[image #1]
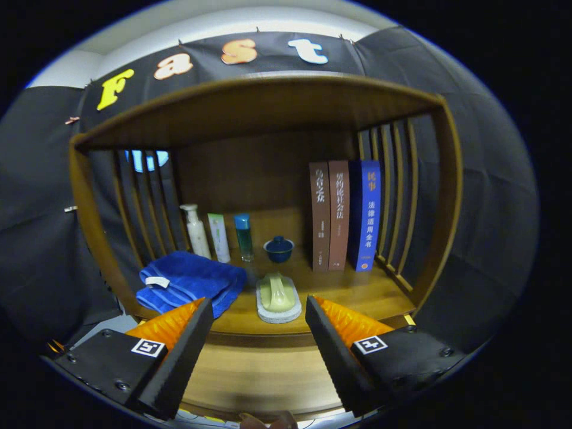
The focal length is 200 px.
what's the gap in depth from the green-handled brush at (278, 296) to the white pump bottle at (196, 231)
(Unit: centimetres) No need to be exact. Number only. 17
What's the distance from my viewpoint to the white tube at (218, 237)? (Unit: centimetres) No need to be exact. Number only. 47
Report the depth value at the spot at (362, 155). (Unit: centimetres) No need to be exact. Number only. 48
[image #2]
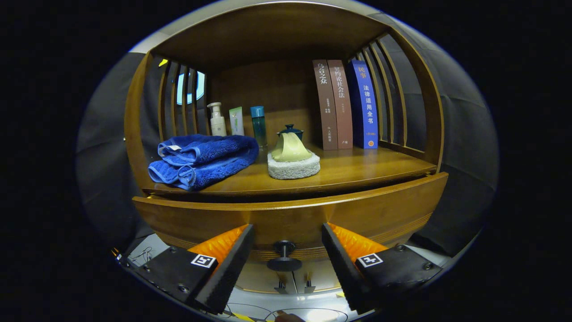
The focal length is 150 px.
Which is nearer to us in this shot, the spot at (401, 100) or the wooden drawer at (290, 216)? wooden drawer at (290, 216)
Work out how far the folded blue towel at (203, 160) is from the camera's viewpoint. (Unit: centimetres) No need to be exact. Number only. 18
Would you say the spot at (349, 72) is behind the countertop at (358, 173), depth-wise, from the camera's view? Yes.
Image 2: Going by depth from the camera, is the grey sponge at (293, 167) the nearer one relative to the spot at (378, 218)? No.
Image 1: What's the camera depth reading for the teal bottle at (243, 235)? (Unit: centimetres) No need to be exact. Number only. 47
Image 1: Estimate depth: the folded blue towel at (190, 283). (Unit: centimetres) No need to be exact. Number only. 29
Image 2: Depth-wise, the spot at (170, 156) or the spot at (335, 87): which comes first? spot at (170, 156)
